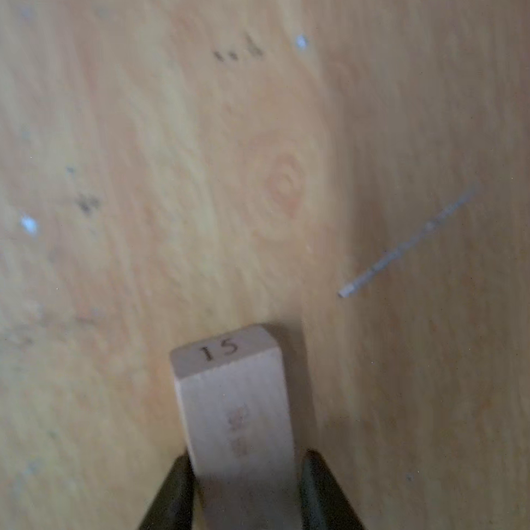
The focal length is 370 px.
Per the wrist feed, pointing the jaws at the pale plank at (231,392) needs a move up.
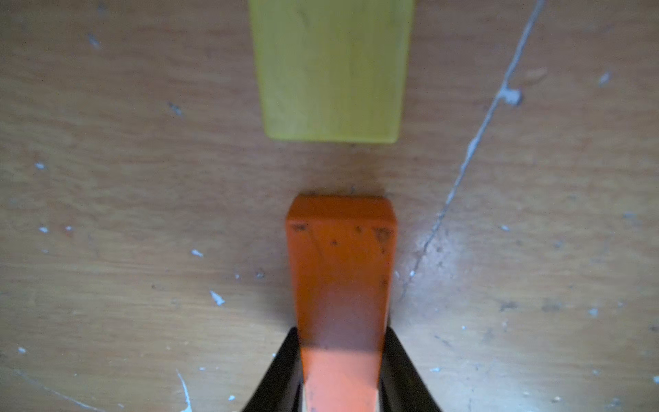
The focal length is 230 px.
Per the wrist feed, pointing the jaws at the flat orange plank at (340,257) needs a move up.
